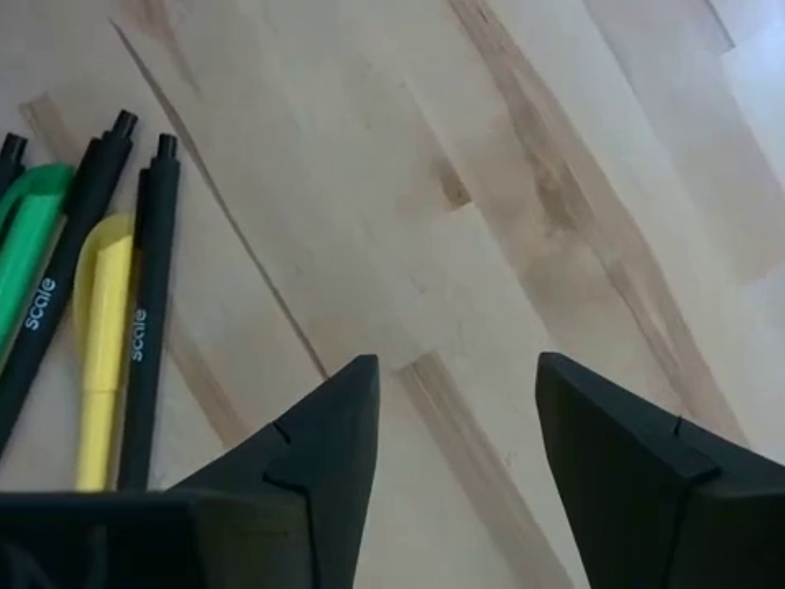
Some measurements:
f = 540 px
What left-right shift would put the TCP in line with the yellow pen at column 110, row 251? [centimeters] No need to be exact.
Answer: Left 12 centimeters
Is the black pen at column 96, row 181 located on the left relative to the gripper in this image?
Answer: Yep
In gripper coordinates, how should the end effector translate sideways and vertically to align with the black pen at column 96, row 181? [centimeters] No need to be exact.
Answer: Left 13 centimeters and up 3 centimeters
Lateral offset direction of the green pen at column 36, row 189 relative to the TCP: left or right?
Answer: Left
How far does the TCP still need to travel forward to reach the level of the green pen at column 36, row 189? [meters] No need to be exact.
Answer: 0.09 meters
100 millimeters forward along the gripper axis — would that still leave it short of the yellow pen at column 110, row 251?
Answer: Nope
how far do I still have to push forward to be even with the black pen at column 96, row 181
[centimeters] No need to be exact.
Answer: 10 centimeters
